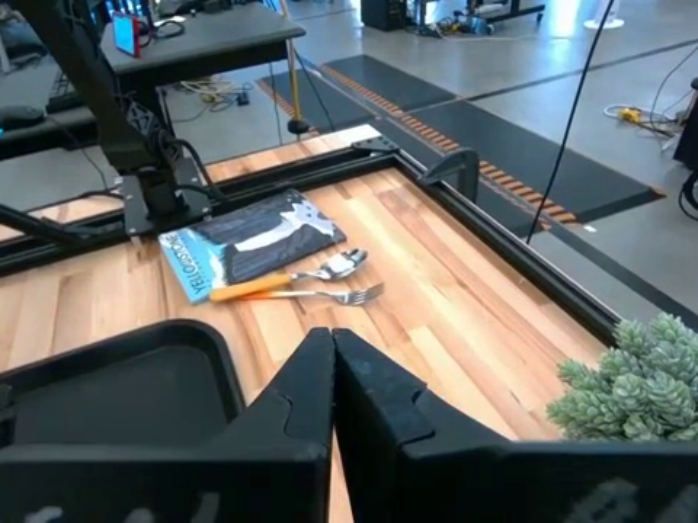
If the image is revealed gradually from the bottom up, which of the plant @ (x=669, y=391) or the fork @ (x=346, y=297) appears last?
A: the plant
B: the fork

B

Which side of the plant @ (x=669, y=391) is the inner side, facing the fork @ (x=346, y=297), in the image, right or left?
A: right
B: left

B

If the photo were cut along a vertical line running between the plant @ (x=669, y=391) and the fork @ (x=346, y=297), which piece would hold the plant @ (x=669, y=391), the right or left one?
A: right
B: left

A

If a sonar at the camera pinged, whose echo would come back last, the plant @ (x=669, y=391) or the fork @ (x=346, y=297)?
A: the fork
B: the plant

A

